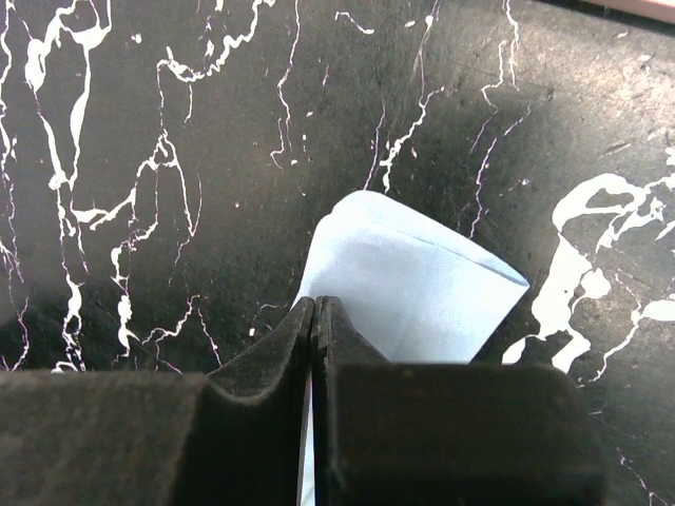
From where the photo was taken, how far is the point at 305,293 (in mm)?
154

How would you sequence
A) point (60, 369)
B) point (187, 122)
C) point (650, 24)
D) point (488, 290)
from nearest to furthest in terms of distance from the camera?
point (650, 24), point (488, 290), point (187, 122), point (60, 369)

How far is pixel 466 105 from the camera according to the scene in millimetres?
118

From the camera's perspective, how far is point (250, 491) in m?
0.06

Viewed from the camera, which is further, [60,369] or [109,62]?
[60,369]

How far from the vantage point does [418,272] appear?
0.14 metres

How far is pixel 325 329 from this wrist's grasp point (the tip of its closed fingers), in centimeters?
4.1

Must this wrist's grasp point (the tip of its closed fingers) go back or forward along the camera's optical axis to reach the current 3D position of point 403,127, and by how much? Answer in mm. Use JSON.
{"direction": "back", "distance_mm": 24}

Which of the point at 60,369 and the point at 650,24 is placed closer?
the point at 650,24

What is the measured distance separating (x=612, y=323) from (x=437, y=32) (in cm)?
9.8

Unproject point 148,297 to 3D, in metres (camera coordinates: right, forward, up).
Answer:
(-0.086, 0.187, -0.019)

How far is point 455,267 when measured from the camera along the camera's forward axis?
13.1 cm

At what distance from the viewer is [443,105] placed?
4.72 inches

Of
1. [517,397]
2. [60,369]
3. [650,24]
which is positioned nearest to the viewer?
[517,397]

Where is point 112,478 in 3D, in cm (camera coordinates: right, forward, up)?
(-1.6, 2.8, -1.5)

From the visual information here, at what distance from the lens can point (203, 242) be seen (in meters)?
0.17

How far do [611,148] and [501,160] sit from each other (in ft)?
0.09

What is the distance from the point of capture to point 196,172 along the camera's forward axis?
0.16m

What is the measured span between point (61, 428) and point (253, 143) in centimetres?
12.7

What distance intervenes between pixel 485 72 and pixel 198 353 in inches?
6.20

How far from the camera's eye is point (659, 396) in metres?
0.12

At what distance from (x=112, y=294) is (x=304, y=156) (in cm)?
12.3

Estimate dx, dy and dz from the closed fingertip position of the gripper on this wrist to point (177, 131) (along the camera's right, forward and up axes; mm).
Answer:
(-53, 7, 64)

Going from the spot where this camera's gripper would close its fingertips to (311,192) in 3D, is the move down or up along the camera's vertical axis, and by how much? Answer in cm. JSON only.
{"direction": "up", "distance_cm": 3.9}

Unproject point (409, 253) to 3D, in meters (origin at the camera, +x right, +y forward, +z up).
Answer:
(0.023, 0.135, 0.001)

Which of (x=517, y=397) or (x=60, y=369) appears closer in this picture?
(x=517, y=397)
